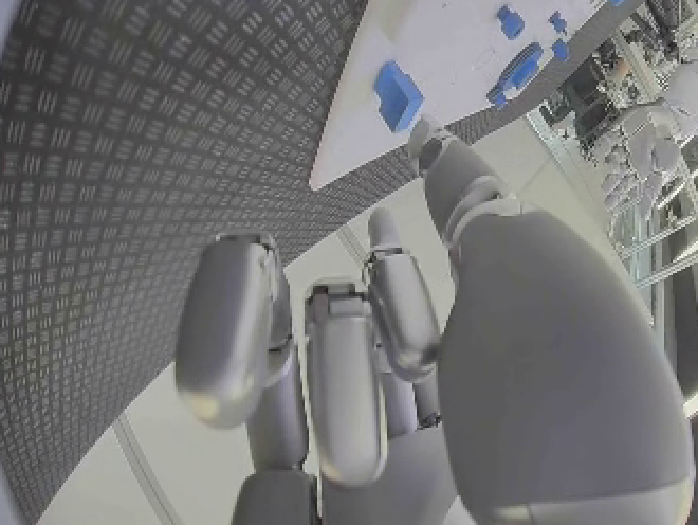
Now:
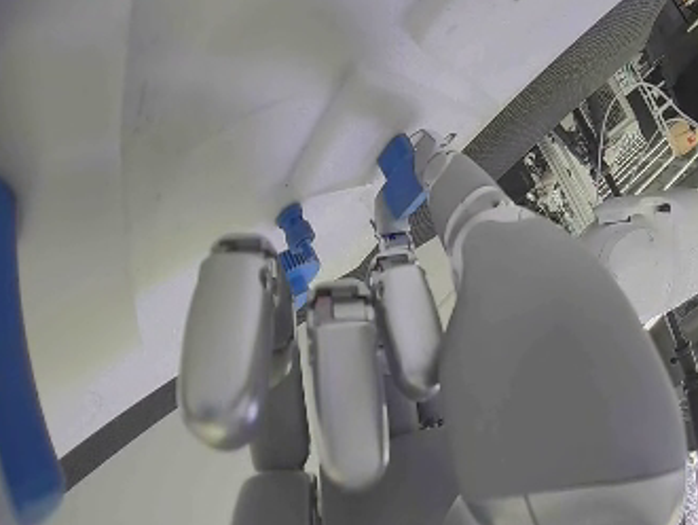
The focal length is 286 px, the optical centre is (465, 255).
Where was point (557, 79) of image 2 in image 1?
out of view
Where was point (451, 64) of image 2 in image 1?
out of view
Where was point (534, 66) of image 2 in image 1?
out of view
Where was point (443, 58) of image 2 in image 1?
out of view
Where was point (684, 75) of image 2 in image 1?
out of view
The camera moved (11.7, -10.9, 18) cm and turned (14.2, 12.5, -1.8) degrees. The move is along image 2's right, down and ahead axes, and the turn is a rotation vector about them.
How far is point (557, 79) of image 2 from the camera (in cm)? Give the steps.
Match in image 1: out of view, so can't triangulate
Depth by eye ≈ 28.0 cm
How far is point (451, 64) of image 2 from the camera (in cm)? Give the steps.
Match in image 1: out of view, so can't triangulate
Depth by eye ≈ 11.4 cm
